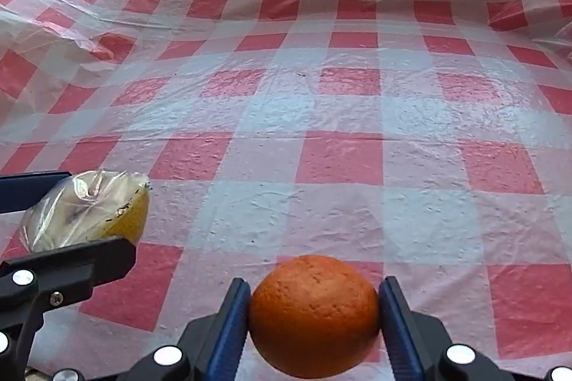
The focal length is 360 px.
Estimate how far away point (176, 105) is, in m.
0.316
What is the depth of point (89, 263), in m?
0.104
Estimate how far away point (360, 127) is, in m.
0.266
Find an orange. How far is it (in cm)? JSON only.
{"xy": [312, 311], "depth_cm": 10.2}
